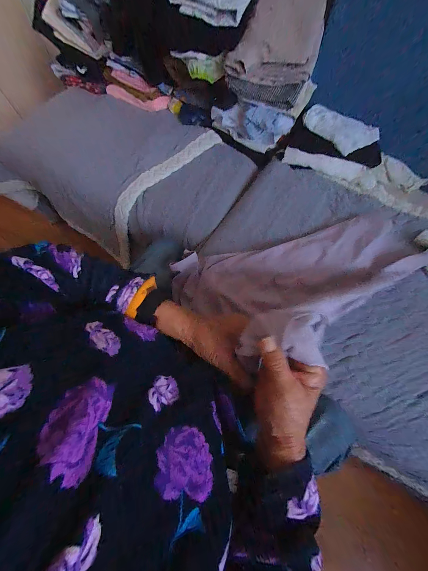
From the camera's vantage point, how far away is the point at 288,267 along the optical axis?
1.521ft

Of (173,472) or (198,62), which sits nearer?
(173,472)

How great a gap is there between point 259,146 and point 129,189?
40.9cm

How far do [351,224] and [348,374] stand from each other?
348mm

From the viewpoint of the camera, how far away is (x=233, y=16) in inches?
19.70

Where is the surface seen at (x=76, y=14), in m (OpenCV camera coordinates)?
(-0.444, -0.872, 0.691)

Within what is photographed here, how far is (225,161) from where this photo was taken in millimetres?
652

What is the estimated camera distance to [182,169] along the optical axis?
0.644m

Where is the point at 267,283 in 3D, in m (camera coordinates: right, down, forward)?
(0.114, -0.004, 0.461)

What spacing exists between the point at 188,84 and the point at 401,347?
916 mm

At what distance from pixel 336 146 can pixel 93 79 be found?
0.951m

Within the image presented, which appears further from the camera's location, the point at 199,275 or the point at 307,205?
the point at 307,205

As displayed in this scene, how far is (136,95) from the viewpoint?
0.782m

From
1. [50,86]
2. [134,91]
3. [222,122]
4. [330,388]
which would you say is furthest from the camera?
[50,86]

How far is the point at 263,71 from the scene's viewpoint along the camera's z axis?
51.5 centimetres

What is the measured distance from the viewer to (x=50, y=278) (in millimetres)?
239

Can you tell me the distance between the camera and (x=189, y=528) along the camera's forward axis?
0.523 feet

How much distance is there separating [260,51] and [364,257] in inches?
20.69

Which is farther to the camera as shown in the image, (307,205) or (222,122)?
(222,122)

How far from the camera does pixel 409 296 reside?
460 millimetres

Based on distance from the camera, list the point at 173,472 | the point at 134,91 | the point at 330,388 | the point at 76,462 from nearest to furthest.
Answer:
the point at 76,462 < the point at 173,472 < the point at 330,388 < the point at 134,91

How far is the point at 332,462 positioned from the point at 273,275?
33.3 cm

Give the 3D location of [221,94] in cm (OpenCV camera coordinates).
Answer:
(2.1, -56.2, 63.3)
